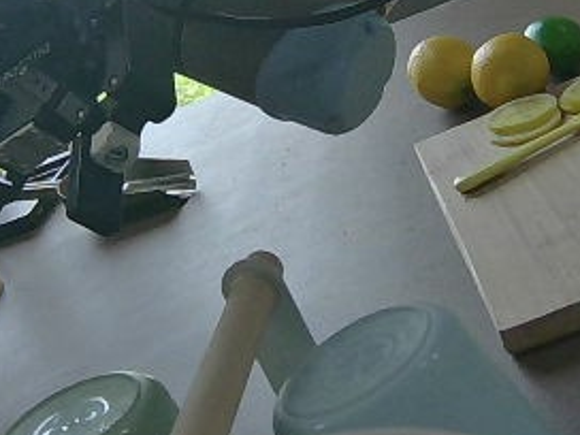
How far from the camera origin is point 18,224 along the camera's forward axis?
1.165m

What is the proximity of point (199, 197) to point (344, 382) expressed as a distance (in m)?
0.751

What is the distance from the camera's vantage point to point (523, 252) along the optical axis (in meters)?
0.581

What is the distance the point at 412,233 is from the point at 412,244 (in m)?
0.016

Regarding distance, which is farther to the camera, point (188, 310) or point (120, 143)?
point (188, 310)

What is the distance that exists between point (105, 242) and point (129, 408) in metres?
0.717

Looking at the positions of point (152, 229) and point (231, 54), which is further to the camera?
point (152, 229)

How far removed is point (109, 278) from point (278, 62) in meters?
0.429

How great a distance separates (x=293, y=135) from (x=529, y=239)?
0.490 m

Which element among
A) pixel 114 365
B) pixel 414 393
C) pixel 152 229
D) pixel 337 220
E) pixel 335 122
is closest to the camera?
pixel 414 393

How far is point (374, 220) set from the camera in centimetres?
75.8

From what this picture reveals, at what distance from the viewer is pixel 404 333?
260mm

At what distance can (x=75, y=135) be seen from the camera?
512mm

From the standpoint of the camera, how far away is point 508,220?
627 millimetres

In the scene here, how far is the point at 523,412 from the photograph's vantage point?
0.256 metres

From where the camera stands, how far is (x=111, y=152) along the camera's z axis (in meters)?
0.522

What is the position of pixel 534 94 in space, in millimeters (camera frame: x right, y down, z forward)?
(207, -104, 828)

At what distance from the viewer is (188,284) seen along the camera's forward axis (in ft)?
2.638

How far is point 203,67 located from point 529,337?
22.7cm

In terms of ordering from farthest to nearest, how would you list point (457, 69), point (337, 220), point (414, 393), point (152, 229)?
point (152, 229)
point (457, 69)
point (337, 220)
point (414, 393)

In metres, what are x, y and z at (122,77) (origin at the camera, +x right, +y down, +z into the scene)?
(-0.087, -0.073, 0.514)

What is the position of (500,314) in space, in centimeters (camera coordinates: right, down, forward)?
(11.3, 5.2, 53.4)

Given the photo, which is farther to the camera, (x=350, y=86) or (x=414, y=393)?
(x=350, y=86)
